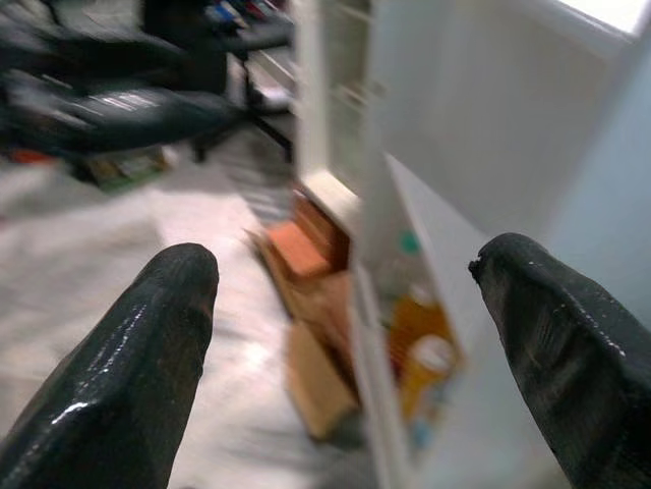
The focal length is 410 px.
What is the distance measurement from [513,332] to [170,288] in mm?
70

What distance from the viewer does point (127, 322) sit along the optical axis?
0.214 ft

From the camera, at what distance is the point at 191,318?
0.079 meters

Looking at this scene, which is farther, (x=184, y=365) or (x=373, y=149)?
(x=373, y=149)

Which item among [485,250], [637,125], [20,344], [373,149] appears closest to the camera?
[485,250]

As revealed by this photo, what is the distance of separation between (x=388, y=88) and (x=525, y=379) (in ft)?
1.404

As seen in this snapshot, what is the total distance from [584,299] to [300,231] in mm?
1103

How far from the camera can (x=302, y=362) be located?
0.898 meters

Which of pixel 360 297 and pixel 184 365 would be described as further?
pixel 360 297

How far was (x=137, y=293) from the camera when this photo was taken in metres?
0.072

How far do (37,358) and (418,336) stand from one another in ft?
2.924

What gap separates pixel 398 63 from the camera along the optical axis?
1.444ft

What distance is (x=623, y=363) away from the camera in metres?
0.058

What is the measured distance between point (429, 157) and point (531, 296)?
405 mm

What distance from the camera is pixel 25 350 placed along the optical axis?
94.2cm

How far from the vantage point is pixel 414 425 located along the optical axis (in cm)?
45.5

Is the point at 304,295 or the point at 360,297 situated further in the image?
the point at 304,295

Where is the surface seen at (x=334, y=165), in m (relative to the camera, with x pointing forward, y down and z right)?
(1.041, -0.183, 0.028)

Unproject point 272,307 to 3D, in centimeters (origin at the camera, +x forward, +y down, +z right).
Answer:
(105.4, 17.9, -13.2)

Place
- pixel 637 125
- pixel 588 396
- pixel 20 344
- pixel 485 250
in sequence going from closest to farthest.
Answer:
pixel 588 396, pixel 485 250, pixel 637 125, pixel 20 344

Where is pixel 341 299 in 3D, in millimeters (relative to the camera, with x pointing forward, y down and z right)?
(858, 129, 38)

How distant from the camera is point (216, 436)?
833 millimetres

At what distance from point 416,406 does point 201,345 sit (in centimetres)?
43.0
